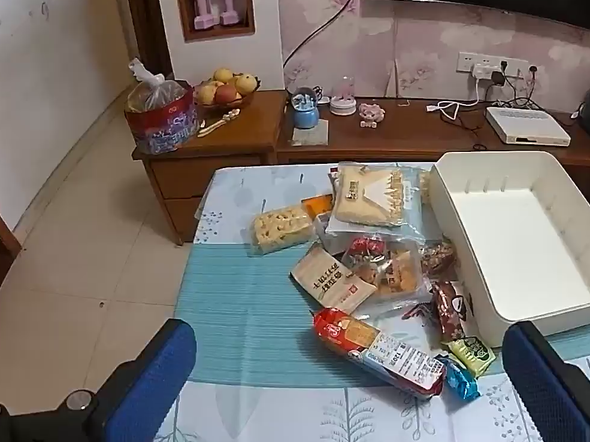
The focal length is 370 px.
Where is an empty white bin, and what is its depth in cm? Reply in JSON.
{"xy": [525, 244], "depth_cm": 55.1}
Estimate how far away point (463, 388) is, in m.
0.367
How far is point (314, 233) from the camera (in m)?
0.565
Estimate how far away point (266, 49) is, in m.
1.272
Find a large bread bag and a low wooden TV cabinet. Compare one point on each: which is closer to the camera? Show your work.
Large bread bag: at (368, 196), depth ≈ 51.4 cm
Low wooden TV cabinet: at (405, 137), depth ≈ 130.6 cm
Depths: 51.4 < 130.6
Closer: large bread bag
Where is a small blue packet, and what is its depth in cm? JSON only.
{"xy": [460, 379], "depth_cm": 37.5}
